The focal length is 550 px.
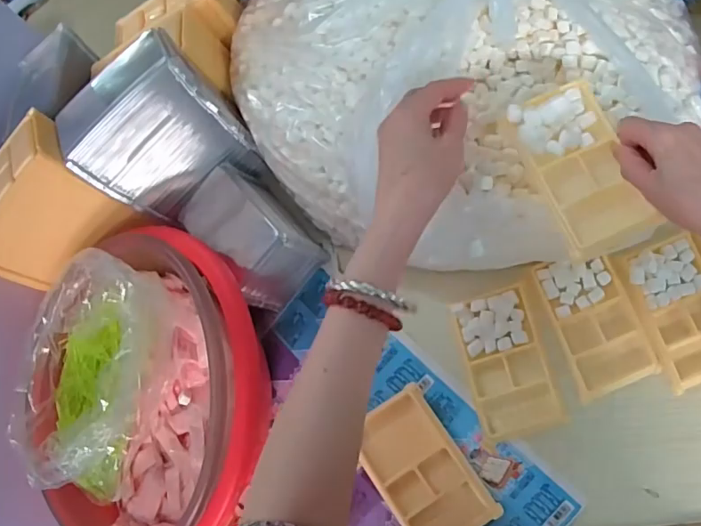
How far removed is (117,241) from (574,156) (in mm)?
429

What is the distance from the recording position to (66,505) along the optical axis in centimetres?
47.7

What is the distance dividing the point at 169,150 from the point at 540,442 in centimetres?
45.7

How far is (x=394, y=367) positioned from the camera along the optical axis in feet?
1.652

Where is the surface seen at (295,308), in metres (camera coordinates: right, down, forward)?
(-0.057, 0.045, 0.566)

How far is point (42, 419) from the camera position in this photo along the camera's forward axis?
1.593 feet

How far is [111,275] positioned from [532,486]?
16.34 inches

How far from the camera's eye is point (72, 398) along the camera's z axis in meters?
0.514

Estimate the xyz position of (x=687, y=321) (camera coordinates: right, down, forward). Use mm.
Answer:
(292, 43, 410)

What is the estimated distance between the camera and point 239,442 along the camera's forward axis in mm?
417

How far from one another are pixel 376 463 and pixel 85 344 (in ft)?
1.034

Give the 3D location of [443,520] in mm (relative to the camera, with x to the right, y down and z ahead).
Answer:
(71, 213, 414)

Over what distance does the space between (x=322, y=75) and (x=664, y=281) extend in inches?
14.53

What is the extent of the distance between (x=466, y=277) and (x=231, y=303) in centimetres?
21.3

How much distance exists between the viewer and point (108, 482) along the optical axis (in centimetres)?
47.3

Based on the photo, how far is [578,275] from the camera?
459 mm

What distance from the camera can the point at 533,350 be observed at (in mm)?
458

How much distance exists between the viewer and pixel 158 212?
0.583 m
